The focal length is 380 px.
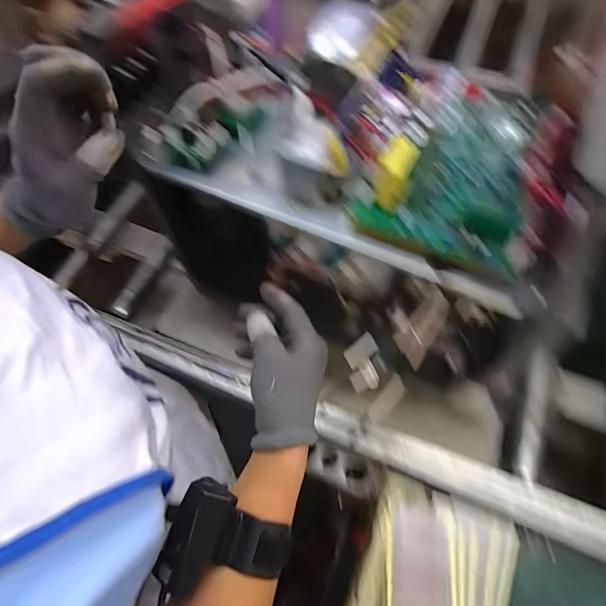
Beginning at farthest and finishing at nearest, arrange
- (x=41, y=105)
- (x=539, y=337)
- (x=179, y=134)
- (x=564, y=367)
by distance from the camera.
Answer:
(x=564, y=367)
(x=179, y=134)
(x=539, y=337)
(x=41, y=105)

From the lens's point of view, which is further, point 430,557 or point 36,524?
point 430,557

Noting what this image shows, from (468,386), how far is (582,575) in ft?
0.886

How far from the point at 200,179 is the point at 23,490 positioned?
359mm

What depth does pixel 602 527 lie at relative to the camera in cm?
53.5

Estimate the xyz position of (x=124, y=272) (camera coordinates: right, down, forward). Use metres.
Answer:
(-0.533, -0.091, 1.143)

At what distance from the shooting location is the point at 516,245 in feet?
1.181

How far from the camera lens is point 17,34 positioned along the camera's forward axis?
119.9 centimetres

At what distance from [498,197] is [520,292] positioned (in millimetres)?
107

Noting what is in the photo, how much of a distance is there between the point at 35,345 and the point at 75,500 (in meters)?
0.089

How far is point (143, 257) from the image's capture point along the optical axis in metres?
1.104

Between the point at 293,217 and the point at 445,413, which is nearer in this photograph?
the point at 293,217

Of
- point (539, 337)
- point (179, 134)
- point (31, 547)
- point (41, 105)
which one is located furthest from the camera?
point (179, 134)

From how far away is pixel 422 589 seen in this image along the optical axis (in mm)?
484

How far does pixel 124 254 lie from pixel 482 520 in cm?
105.1

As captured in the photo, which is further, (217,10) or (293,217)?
(217,10)

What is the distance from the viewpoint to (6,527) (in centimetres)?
15.4

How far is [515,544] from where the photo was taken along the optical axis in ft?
1.652

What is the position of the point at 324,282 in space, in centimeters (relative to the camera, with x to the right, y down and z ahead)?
(3.6, -3.4, 64.1)

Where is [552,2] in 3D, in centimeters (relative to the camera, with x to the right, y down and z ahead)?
(79.4, -95.7, 122.1)

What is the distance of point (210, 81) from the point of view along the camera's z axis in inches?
15.98

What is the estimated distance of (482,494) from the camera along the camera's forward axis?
56.0cm

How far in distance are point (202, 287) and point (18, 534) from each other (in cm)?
56.5
